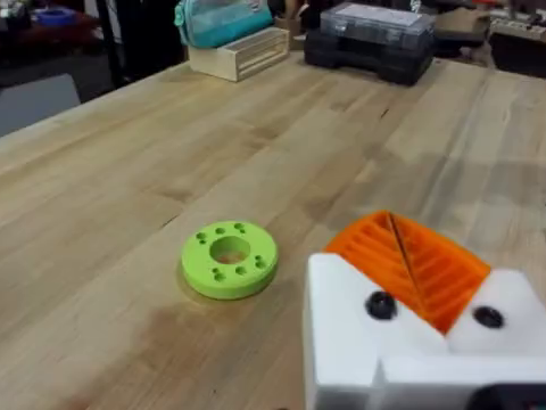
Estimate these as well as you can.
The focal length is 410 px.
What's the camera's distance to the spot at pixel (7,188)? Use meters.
about 0.492 m

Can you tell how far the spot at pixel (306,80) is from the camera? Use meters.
about 0.787 m

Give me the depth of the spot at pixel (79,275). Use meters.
about 0.386 m

